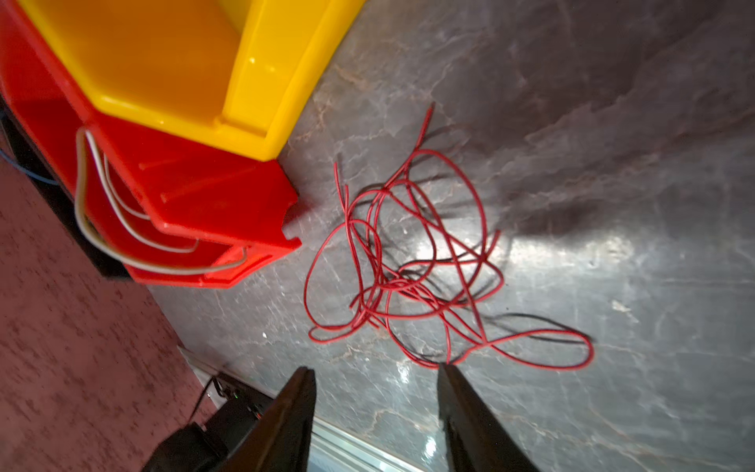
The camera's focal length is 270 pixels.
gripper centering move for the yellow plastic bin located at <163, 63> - 9.1 cm to the left, 9.7 cm up
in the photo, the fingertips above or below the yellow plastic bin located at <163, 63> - below
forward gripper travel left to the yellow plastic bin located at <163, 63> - 6.8 cm
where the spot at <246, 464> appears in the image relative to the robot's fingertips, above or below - below
